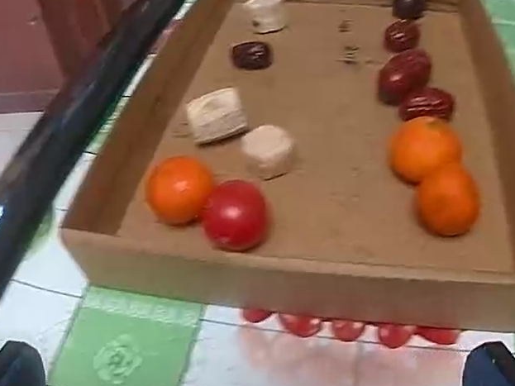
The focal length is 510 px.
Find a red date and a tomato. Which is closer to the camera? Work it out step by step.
Red date: at (431, 101), depth ~ 26.8 cm
Tomato: at (234, 208), depth ~ 21.7 cm
Comparison: 21.7 < 26.8
Closer to the camera: tomato
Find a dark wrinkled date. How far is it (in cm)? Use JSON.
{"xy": [248, 55], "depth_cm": 32.4}
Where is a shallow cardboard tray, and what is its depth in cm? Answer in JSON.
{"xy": [487, 279], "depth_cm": 16.5}
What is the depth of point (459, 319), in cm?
18.6
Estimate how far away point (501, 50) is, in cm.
27.0
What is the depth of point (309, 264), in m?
0.18
